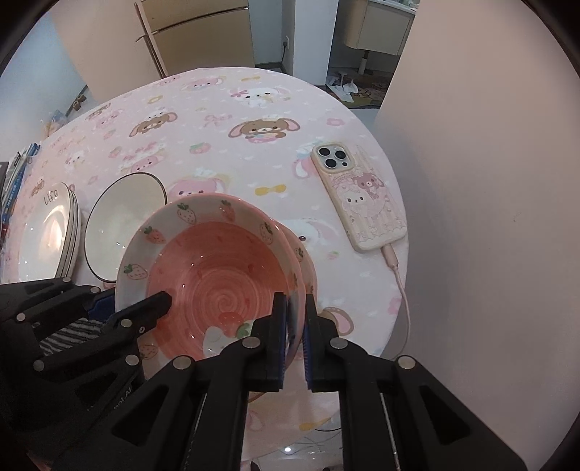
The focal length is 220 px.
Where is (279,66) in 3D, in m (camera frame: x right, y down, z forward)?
(-0.081, -1.465, 1.435)

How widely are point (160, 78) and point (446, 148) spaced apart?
1.835m

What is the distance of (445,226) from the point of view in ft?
1.048

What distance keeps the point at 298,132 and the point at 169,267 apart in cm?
24.3

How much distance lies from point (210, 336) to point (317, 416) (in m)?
0.142

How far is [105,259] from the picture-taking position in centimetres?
17.5

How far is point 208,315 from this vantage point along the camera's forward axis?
0.153m

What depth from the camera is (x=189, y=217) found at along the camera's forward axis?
0.132 meters

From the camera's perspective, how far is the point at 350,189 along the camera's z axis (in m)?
0.243

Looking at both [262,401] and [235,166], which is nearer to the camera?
[262,401]

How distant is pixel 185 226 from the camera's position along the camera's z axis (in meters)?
0.137

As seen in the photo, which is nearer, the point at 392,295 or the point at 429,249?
the point at 392,295

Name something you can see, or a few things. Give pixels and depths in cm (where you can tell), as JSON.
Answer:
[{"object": "matching pink bowl", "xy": [308, 261]}, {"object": "desk", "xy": [231, 152], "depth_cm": 27.0}, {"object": "round pink ceramic strawberry-print bowl", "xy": [213, 275], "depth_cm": 15.7}]

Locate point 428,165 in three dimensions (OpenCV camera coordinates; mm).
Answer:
(253, -138, 331)

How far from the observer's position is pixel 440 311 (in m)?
0.347

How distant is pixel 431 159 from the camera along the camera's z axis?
315 mm

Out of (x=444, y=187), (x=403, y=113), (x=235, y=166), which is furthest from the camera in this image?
(x=403, y=113)

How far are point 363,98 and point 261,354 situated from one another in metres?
1.768
